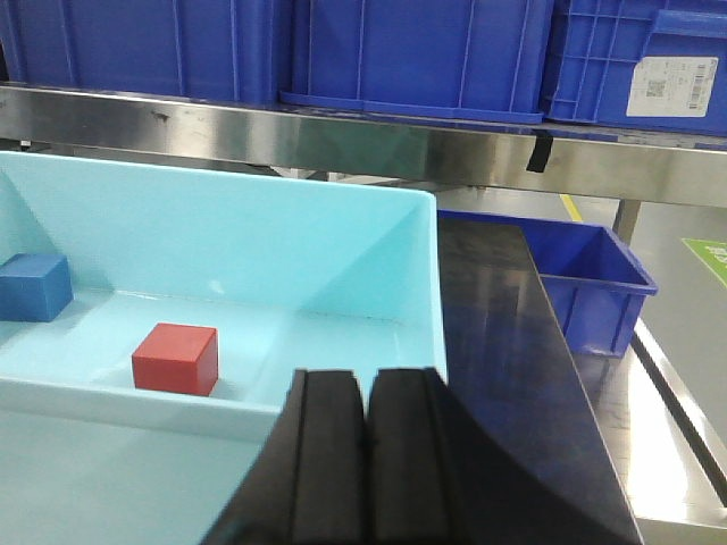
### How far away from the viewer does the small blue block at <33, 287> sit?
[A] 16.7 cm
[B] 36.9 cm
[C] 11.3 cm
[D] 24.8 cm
B

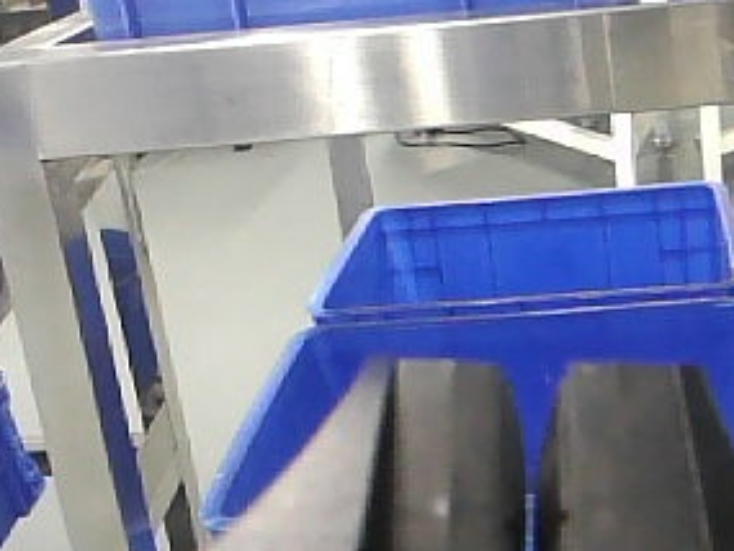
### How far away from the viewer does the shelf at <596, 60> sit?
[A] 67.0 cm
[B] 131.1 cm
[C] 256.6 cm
A

